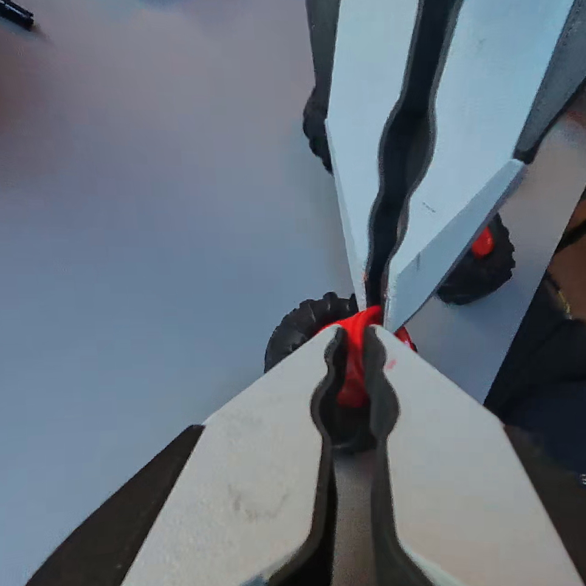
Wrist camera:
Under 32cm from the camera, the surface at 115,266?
yes
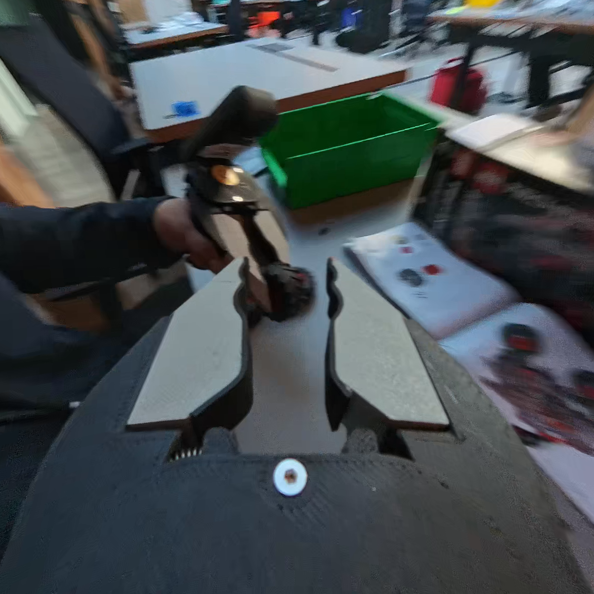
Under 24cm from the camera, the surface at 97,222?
no
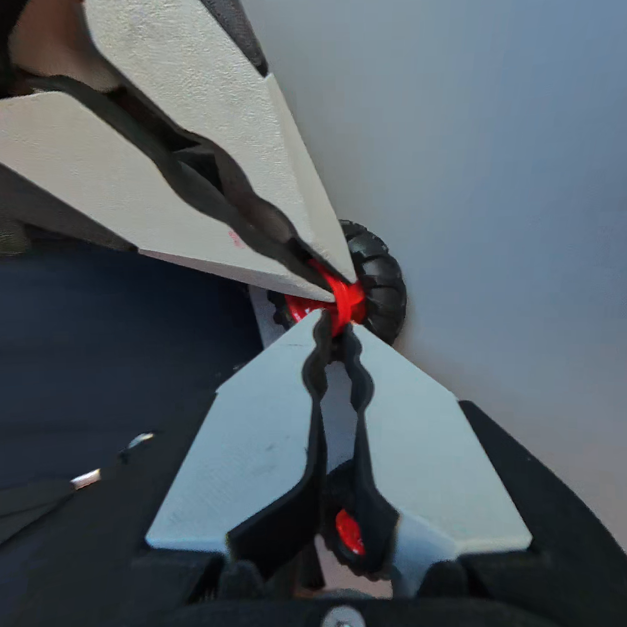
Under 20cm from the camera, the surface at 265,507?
yes
